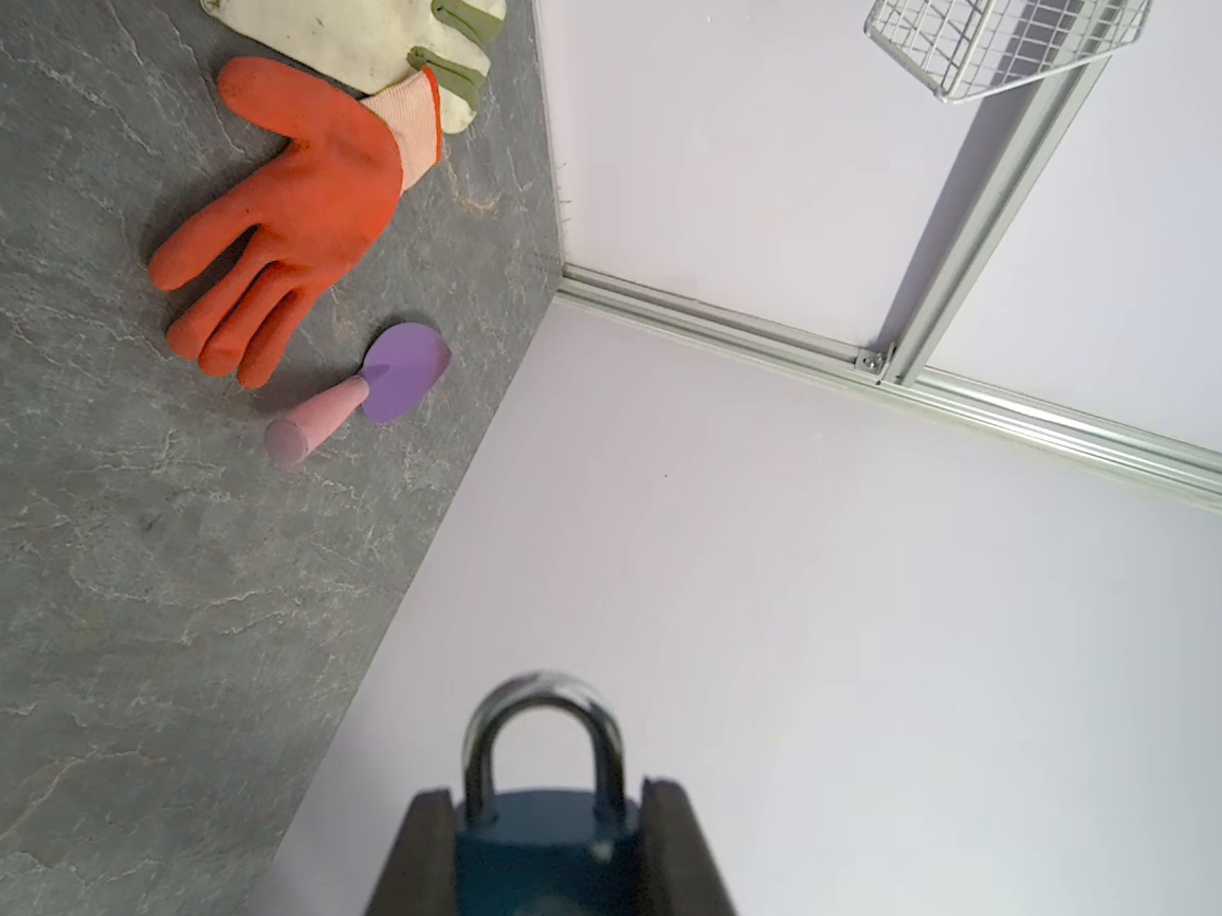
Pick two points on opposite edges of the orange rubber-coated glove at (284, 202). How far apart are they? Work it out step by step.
Physical size ≈ 15.0 cm
Edges: (221, 375), (328, 86)
Apparent size = √((328 − 221)² + (375 − 86)²) = 308 px
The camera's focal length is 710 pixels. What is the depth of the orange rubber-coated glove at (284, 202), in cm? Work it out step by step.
Depth = focal length × physical size / apparent size = 710 × 15.0 / 308 = 34.6 cm
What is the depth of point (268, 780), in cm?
55.7
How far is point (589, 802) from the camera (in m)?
0.094
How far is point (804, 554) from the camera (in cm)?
72.6
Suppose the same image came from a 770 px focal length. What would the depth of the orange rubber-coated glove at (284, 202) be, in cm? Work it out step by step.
Depth = focal length × physical size / apparent size = 770 × 15.0 / 308 = 37.5 cm
